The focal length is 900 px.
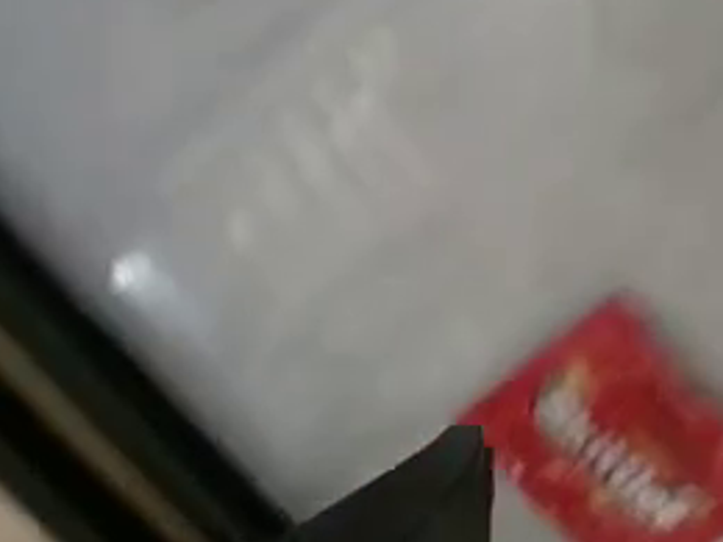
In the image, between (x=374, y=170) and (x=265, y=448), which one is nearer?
(x=374, y=170)

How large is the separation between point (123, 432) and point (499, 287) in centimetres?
14.3

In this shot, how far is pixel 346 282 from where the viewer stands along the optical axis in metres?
0.29

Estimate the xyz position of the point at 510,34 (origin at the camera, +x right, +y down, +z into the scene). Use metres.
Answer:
(0.039, -0.062, 0.238)

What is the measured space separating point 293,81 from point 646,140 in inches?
3.98

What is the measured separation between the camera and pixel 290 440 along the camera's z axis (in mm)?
321

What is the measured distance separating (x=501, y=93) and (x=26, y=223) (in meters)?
0.17

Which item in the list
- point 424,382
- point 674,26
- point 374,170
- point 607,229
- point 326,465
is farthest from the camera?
point 326,465

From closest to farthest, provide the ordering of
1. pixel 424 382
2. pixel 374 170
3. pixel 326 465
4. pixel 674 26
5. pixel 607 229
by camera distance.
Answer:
pixel 674 26 < pixel 607 229 < pixel 374 170 < pixel 424 382 < pixel 326 465

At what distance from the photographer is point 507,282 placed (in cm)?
26.6

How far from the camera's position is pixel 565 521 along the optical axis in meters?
0.28

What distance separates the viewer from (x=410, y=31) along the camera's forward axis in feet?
0.81

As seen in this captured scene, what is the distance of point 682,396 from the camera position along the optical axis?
0.836ft

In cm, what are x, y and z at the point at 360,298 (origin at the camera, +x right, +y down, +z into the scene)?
(0.1, 0.9, 28.8)

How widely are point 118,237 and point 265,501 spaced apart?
104 millimetres

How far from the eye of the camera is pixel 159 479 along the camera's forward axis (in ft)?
1.08

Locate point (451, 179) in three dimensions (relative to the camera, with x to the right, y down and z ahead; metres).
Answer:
(0.026, -0.026, 0.260)

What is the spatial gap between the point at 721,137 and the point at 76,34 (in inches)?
7.39

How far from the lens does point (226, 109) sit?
28.0 centimetres

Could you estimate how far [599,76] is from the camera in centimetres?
23.2

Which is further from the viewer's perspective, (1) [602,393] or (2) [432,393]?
(2) [432,393]

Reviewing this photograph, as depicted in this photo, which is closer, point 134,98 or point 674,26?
point 674,26

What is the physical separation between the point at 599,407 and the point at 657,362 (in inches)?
0.94
